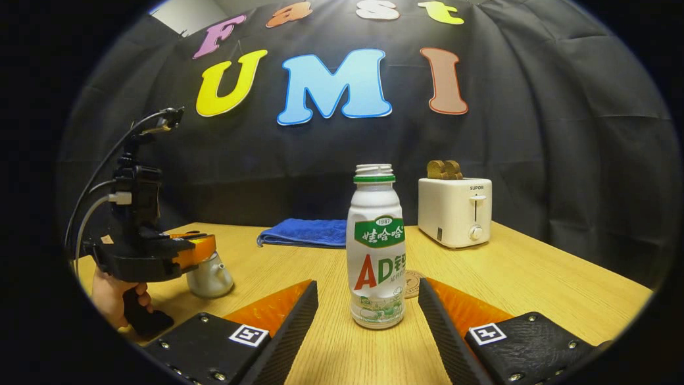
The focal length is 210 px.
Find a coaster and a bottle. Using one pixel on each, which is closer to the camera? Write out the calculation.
Coaster: pixel (413, 283), depth ≈ 29.8 cm
Bottle: pixel (376, 247), depth ≈ 18.0 cm
Comparison: 18.0 < 29.8
Closer to the camera: bottle
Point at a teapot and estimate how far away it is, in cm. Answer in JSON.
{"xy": [210, 279], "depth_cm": 21.9}
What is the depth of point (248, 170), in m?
0.620
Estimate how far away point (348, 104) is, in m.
0.584
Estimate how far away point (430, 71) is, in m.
0.570
